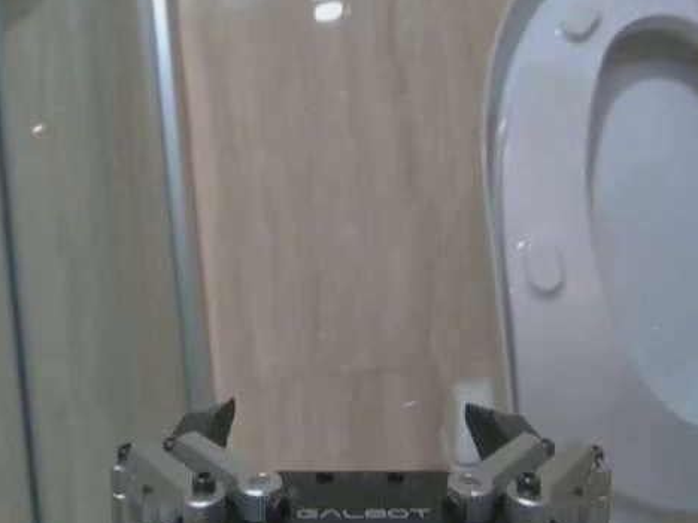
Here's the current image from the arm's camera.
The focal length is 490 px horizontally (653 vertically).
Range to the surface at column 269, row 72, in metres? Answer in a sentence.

Its depth is about 0.813 meters.

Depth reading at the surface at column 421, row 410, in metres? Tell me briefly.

Close to 0.785 meters.

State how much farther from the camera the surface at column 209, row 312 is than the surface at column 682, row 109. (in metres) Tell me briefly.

Estimated 0.299 meters.

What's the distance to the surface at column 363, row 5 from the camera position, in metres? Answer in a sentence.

I'd estimate 0.803 meters.

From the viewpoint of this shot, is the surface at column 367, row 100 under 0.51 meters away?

No.

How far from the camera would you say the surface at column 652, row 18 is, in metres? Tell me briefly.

Somewhere near 0.497 meters.

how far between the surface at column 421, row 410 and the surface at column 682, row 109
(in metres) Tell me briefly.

Roughly 0.465 meters.

